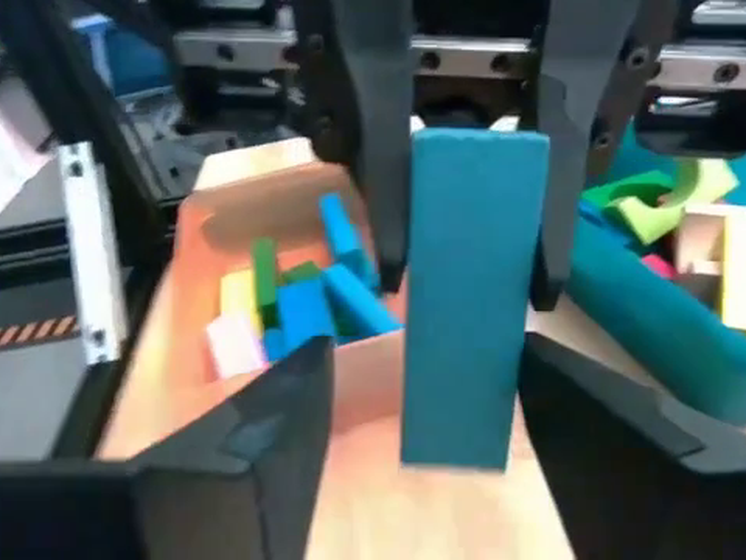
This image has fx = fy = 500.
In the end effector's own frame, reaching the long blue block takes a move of 0.7 centimeters right, 1.7 centimeters up and 0.3 centimeters back.
